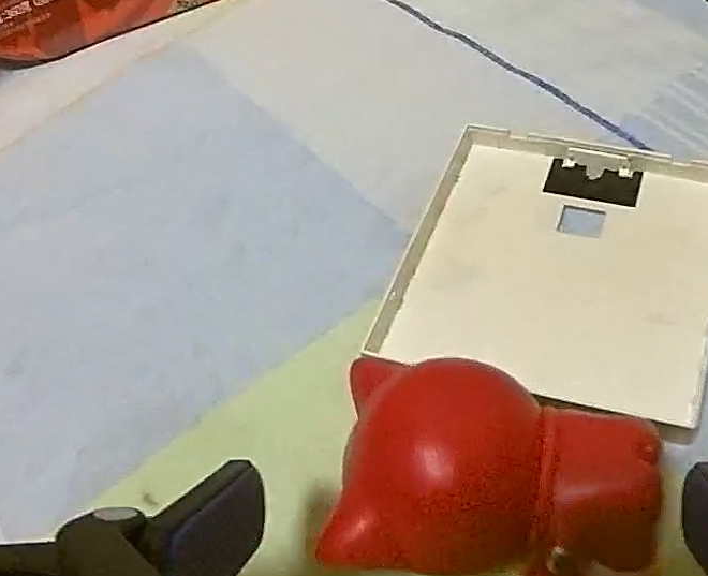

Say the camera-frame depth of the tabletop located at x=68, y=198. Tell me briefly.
Roughly 0.281 meters from the viewpoint.
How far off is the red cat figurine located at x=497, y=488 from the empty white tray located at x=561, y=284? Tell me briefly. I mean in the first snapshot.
I'd say 0.084 meters.
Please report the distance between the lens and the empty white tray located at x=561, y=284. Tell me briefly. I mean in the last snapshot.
Close to 0.209 meters.
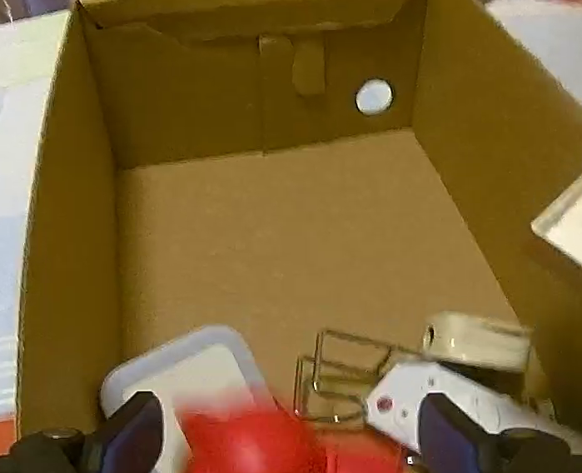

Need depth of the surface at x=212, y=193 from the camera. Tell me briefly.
The depth is 0.387 meters.
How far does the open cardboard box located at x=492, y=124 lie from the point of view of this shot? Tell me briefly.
I'd estimate 0.312 meters.
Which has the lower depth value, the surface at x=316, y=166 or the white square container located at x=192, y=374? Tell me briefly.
That's the white square container located at x=192, y=374.
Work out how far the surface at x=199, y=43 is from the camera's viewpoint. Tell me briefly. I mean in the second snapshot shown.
It's 0.350 meters away.
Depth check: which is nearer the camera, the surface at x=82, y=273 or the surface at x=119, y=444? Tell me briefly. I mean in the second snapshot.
The surface at x=119, y=444 is closest.
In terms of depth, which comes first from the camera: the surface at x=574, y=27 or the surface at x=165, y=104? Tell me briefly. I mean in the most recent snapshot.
The surface at x=165, y=104 sits closer.
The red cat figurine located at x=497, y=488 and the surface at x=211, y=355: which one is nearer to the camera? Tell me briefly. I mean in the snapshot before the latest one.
It's the red cat figurine located at x=497, y=488.
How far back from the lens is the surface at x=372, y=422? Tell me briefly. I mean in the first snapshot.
I'd say 0.150 meters.
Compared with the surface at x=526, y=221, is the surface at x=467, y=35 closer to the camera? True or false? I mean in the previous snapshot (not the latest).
false
